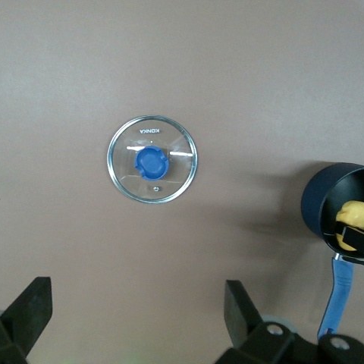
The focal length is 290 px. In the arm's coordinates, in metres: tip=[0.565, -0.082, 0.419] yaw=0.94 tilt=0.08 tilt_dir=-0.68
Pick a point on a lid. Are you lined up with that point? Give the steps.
Lid: pixel (152, 160)
Going straight down, the gripper lands at: (152, 180)
Offset right in the picture: about 0.002 m
Offset up in the picture: about 0.045 m
Picture right, in the arm's axes = (cos(yaw), sin(yaw)) = (cos(0.94), sin(0.94)) = (0.590, 0.808)
Picture up, in the arm's axes = (-sin(yaw), cos(yaw)) = (-0.808, 0.590)
Move = offset right * picture right + offset up * picture up = 0.002 * (0.590, 0.808) + 0.045 * (-0.808, 0.590) = (-0.035, 0.028) m
New position = tip + move = (0.565, -0.082) + (-0.035, 0.028) = (0.530, -0.054) m
Distance to move = sqrt((-0.035)^2 + 0.028^2) = 0.045 m
Lined up (within 0.02 m)? 0.045 >= 0.02, so no
